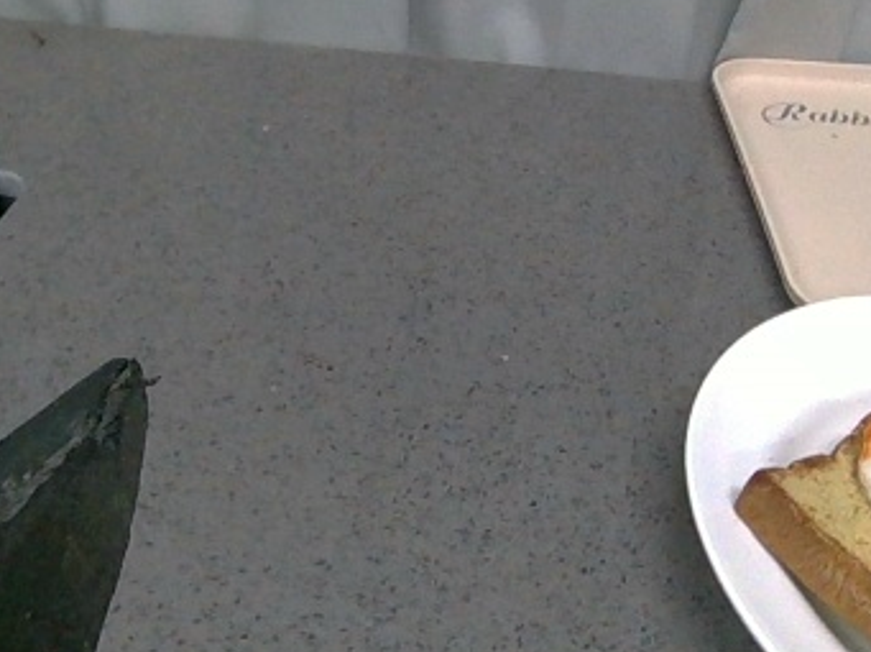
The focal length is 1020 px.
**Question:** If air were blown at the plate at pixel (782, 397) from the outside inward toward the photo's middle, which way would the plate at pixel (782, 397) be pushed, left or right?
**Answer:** left

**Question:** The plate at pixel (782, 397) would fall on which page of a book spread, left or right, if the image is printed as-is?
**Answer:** right

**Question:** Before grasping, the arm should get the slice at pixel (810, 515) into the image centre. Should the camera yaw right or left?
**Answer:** right

